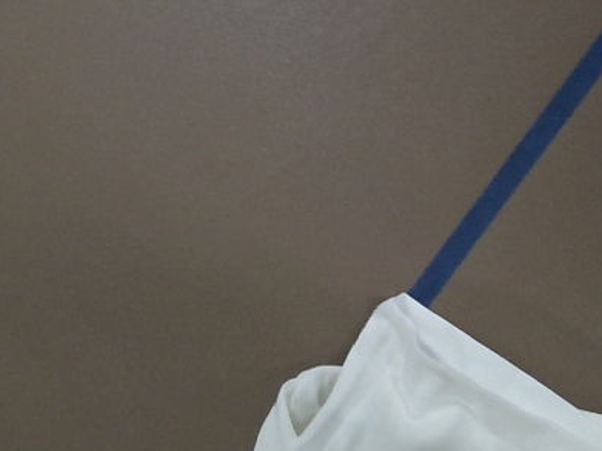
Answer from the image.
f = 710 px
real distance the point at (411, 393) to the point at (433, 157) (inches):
3.7
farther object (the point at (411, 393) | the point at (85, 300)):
point at (85, 300)
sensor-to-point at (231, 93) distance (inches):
12.2
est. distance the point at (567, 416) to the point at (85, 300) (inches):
7.9
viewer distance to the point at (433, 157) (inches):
11.2
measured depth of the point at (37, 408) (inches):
12.1
